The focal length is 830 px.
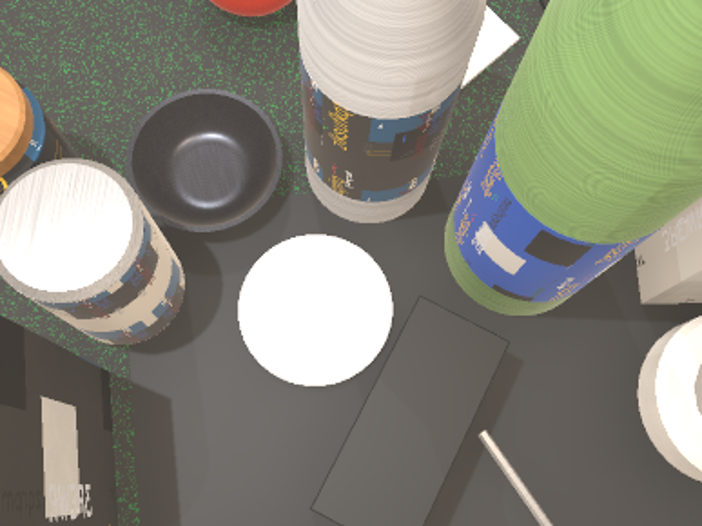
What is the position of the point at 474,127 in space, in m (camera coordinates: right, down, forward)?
(0.077, -0.085, 0.517)

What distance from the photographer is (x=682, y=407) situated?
44.2 cm

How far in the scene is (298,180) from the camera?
50.5cm

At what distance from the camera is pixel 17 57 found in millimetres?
519

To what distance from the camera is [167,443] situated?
1.521 feet

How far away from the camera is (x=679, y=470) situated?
46.8 centimetres

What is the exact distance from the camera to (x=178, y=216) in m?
0.48

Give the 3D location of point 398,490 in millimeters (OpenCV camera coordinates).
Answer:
(23, 110, 407)

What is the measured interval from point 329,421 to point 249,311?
0.252ft

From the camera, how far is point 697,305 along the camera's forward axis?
0.49m

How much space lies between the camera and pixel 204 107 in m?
0.50

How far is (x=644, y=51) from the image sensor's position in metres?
0.24

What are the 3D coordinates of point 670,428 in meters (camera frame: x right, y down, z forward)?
(0.170, 0.089, 0.441)
